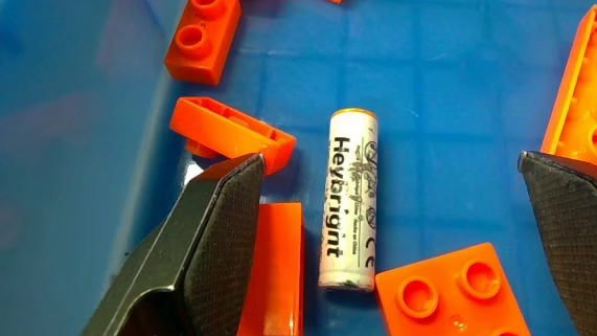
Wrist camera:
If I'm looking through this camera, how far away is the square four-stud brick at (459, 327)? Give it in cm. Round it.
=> 10 centimeters
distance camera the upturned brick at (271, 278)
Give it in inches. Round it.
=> 4 inches
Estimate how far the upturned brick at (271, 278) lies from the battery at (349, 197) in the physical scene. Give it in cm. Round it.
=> 3 centimeters
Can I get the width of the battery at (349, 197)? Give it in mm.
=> 14 millimeters
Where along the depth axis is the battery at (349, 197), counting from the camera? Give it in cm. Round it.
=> 11 centimeters
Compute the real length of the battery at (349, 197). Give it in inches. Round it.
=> 2 inches
